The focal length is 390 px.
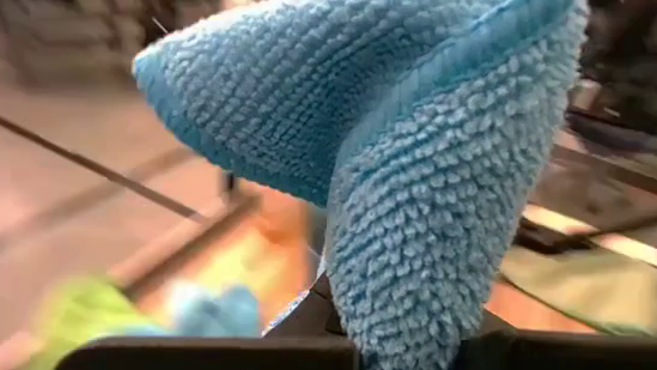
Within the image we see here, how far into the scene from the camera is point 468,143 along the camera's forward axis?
65mm

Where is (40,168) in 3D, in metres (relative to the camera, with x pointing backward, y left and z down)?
(-2.228, 1.638, -0.094)

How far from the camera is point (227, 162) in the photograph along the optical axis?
88 mm

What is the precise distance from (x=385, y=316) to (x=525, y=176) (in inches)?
1.36

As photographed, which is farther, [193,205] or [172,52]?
[193,205]

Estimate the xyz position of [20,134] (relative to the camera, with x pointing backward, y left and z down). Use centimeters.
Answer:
(-250.4, 195.8, -31.9)

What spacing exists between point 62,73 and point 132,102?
0.857 meters

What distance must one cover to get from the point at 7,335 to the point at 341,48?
1.759 m

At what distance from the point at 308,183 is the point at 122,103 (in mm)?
3549

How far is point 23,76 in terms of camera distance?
328.7 centimetres

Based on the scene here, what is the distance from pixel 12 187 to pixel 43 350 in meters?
2.180

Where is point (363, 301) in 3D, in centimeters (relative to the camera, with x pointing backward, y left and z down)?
(-6.8, -0.6, 2.0)

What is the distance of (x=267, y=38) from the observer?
0.077 meters

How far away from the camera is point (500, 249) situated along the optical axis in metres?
0.068

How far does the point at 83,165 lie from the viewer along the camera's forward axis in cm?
232.0

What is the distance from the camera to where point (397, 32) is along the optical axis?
2.78 inches

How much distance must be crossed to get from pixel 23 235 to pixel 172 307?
1729mm

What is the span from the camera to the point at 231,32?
0.080 metres

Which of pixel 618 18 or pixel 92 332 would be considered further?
pixel 92 332

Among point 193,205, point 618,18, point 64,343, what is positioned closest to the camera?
point 618,18

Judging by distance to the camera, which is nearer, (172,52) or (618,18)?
(172,52)

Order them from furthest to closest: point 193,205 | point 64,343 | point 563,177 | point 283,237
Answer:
point 563,177, point 193,205, point 283,237, point 64,343

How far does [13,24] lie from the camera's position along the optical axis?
10.051ft
